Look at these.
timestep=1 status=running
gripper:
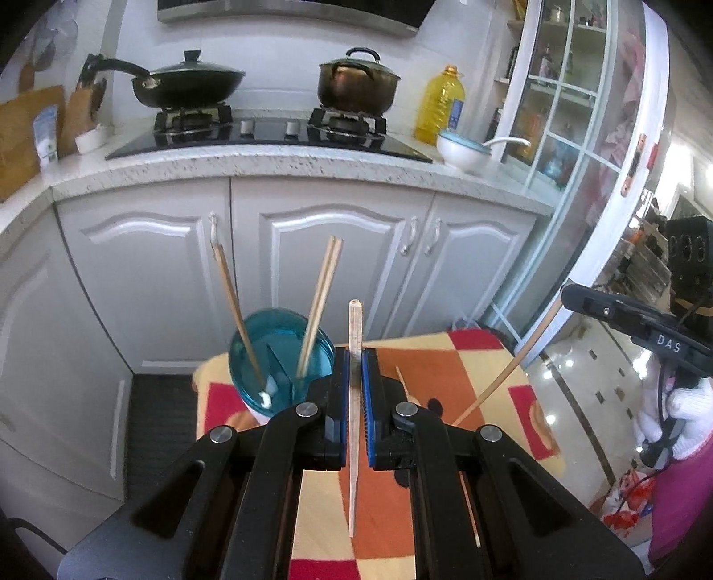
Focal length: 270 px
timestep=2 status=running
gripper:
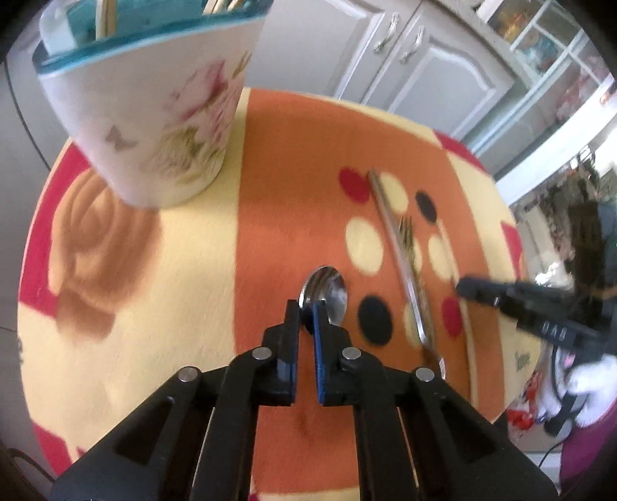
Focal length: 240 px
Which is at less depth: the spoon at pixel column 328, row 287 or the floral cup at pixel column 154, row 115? the floral cup
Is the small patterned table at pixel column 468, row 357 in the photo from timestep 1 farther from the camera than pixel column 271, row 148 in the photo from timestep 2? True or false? true
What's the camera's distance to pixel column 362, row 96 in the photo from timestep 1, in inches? 22.5 inches
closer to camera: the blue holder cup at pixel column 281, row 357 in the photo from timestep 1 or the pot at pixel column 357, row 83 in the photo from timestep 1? the blue holder cup
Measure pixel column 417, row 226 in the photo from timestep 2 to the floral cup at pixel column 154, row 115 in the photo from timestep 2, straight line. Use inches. 7.9 inches
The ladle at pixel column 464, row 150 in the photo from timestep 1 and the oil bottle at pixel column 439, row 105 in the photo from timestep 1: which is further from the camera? the oil bottle
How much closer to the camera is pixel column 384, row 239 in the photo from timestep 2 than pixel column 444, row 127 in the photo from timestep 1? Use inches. 26.4 inches
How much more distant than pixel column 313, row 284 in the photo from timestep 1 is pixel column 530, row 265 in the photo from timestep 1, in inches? 6.4 inches
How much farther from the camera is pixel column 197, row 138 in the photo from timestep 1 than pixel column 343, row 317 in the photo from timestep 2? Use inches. 11.9 inches
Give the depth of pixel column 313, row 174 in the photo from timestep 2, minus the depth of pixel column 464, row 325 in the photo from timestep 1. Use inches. -28.5 inches
